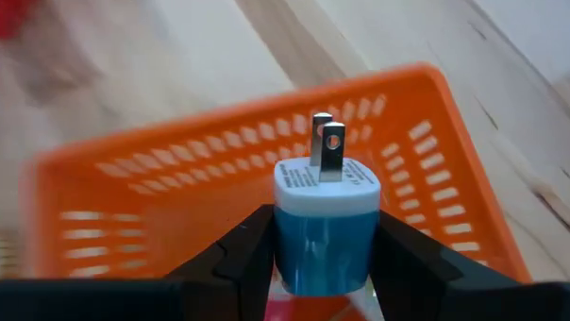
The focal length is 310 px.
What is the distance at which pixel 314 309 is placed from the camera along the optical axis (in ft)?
0.430

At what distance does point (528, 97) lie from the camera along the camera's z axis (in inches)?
6.94

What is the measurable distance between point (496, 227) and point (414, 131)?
0.048 m

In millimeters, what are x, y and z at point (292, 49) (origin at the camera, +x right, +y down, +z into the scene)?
(4, -66, 184)

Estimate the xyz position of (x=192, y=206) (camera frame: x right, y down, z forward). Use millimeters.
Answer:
(-47, 23, 157)

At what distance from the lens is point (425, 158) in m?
0.127

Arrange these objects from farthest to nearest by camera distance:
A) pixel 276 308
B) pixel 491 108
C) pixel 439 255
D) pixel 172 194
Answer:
pixel 491 108
pixel 172 194
pixel 276 308
pixel 439 255

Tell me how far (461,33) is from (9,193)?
0.893 feet

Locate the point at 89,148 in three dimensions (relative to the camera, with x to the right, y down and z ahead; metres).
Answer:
(-0.069, -0.004, 0.108)

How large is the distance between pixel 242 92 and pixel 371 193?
0.115 meters

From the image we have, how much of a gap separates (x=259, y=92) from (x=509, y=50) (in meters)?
0.155

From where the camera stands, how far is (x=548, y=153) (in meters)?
0.167

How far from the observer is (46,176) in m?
0.107

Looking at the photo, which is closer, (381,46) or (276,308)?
(276,308)

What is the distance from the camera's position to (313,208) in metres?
0.082

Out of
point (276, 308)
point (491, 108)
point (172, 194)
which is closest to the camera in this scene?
point (276, 308)

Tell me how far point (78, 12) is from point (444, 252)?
23.3 cm

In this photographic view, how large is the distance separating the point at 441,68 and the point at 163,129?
16.0cm

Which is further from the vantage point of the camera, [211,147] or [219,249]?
[211,147]

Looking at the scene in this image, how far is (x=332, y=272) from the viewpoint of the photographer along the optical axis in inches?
3.34

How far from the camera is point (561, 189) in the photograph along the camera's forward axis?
0.530 feet

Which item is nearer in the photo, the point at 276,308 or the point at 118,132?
the point at 276,308

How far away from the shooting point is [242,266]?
0.213ft
